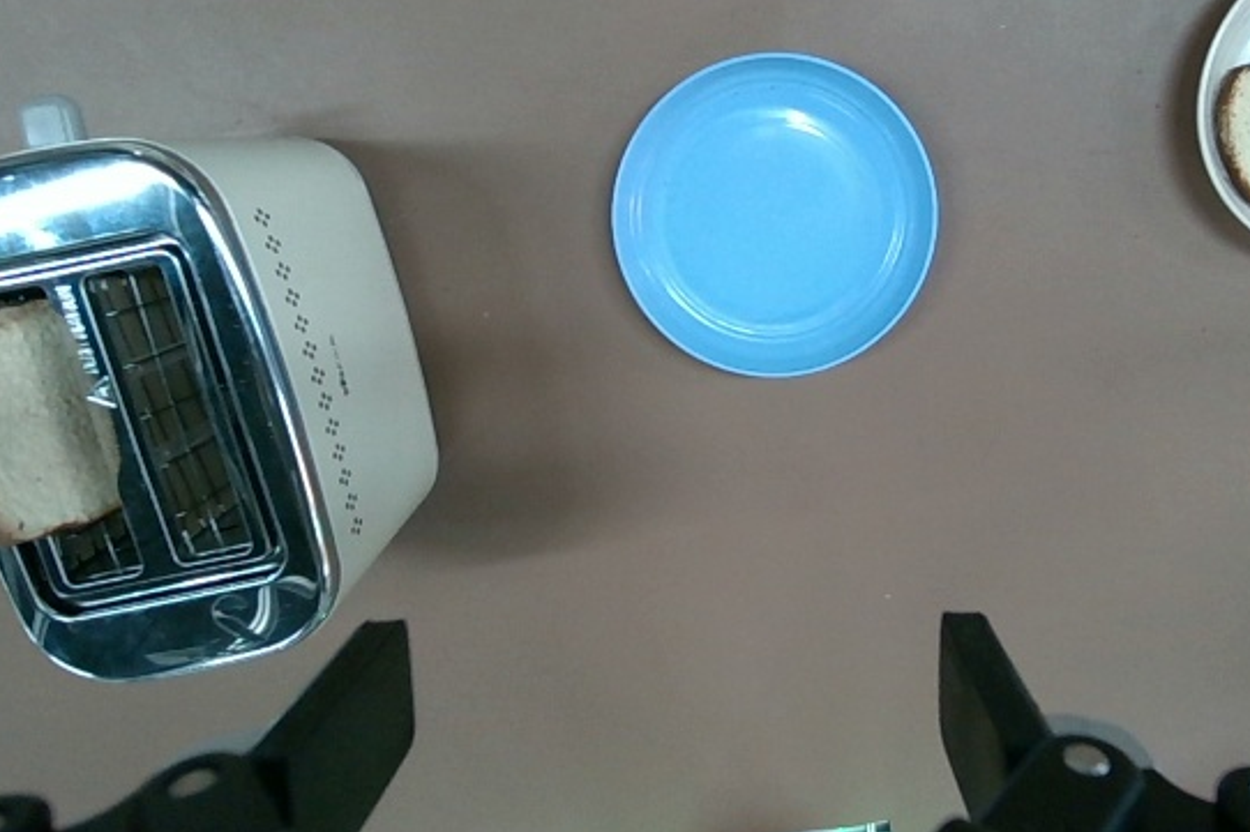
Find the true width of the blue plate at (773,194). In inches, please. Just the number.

7.9

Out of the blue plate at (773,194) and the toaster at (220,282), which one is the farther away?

blue plate

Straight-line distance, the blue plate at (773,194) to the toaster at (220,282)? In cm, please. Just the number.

30.8

